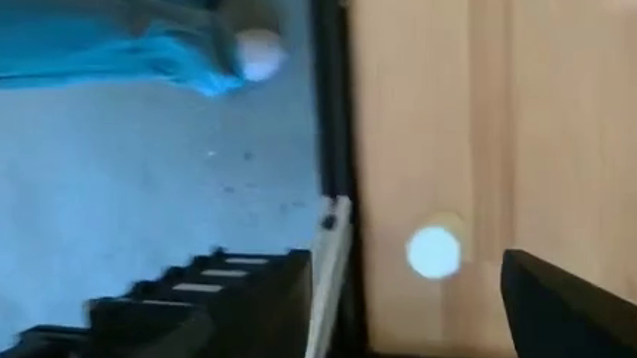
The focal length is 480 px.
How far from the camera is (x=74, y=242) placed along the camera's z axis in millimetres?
1545

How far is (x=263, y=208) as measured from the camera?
3.734 ft

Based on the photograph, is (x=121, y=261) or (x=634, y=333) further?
(x=121, y=261)

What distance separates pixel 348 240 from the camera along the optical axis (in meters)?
0.312

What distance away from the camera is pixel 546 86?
0.849ft

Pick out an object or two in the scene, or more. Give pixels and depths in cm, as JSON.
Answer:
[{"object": "white cap", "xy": [434, 251], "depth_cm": 23.4}]

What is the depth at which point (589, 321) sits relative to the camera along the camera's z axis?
6.5cm

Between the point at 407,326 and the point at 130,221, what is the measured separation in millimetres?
1276

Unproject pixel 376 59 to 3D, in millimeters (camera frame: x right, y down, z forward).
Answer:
(37, -75, 297)

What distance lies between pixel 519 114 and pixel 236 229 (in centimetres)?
101.6

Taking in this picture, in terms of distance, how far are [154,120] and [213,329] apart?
1.303 meters

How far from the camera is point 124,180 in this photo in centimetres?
142.1

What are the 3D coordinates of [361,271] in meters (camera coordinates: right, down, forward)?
(0.030, 0.063, 0.321)

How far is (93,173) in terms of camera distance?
146.7cm

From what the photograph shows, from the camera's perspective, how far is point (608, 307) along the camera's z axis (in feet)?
0.229

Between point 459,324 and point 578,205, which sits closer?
point 578,205

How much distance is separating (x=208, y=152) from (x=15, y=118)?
29.44 inches

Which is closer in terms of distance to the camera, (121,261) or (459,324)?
(459,324)
